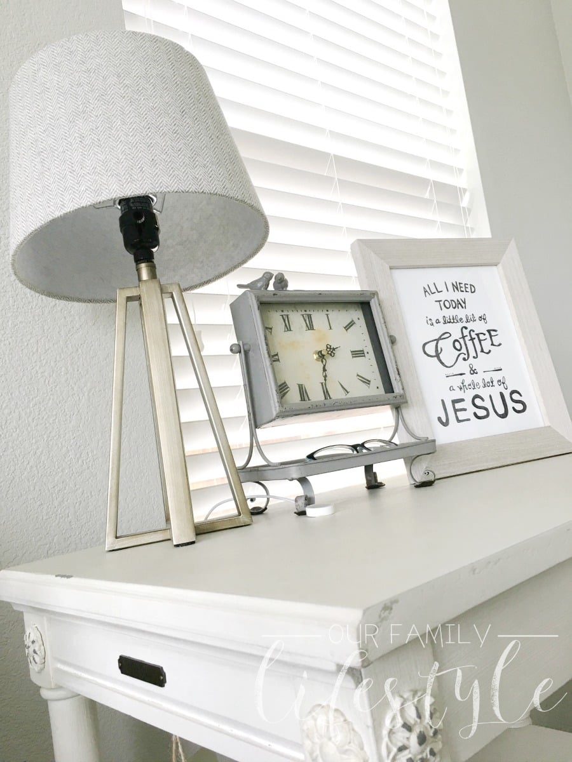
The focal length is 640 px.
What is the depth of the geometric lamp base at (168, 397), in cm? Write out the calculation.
Endpoints: (174, 283), (174, 546)
Real size: about 27.1 cm
Size in pixels = 546 - 283 = 263 px
Depth = focal length * real size / size in pixels = 640 * 27.1 / 263 = 65.9 cm
